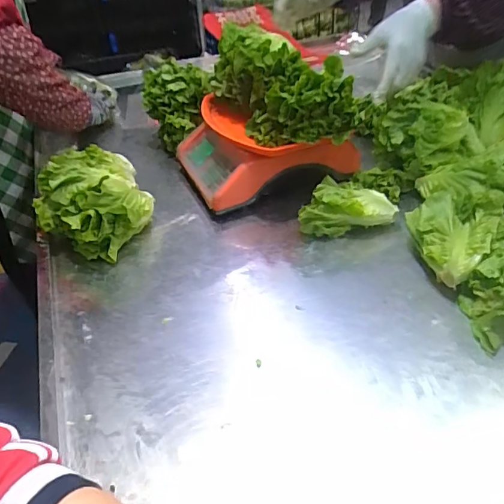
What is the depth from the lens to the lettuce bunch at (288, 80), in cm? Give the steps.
Edges: (211, 81), (353, 81)
True size parallel to the image plane ≈ 24.3 cm
Size in pixels = 353 - 211 = 142 px
Focal length ≈ 470 px
Distance from the camera = focal length × true size / size in pixels = 470 × 24.3 / 142 = 80.4 cm
